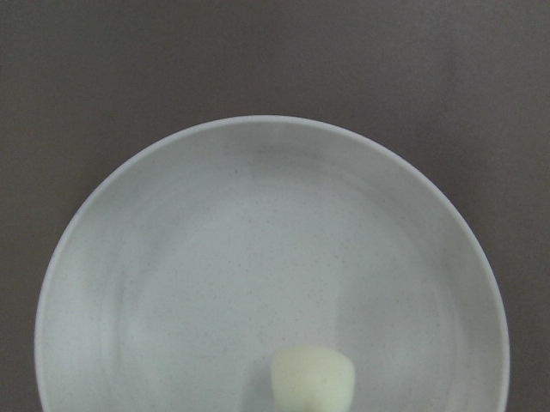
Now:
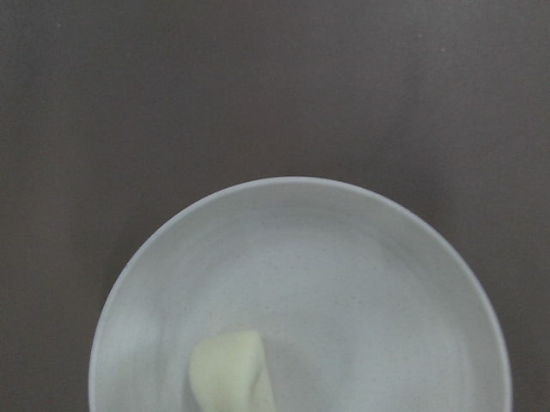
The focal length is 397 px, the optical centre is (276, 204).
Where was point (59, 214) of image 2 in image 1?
[11, 157]
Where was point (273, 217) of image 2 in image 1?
[248, 164]
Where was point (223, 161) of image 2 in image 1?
[195, 101]
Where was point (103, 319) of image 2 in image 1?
[51, 272]
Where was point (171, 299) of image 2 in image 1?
[132, 254]
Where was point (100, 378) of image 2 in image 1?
[49, 337]
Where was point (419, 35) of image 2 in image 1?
out of view
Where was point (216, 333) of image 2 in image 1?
[183, 292]
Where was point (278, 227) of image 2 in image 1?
[253, 176]
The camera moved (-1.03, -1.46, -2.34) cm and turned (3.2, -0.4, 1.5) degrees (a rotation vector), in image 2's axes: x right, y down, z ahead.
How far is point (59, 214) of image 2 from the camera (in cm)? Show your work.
Match in image 1: (11, 157)
Lens distortion: small
With the camera's turn undone = (11, 157) rotated by (-3.2, 0.4, -1.5) degrees = (15, 186)
Parallax in x = 15 − 59 = -44 px
Pixels from centre = 15 − 276 = -261 px
Depth = (focal length × move right − pixels from centre × move ahead) / parallax = (397 × (-1.03) − (-261) × (-2.34)) / (-44) = (-408.91 − 610.74) / (-44) = -1019.65 / (-44) = 23.2 cm
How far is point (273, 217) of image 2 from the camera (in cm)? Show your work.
Match in image 1: (248, 164)
Lens distortion: small
With the camera's turn undone = (248, 164) rotated by (-3.2, 0.4, -1.5) degrees = (250, 187)
Parallax in y = 187 − 217 = -30 px
Pixels from centre = 187 − 204 = -17 px
Depth = (focal length × move down − pixels from centre × move ahead) / parallax = (397 × (-1.46) − (-17) × (-2.34)) / (-30) = (-579.62 − 39.78) / (-30) = -619.4 / (-30) = 20.6 cm
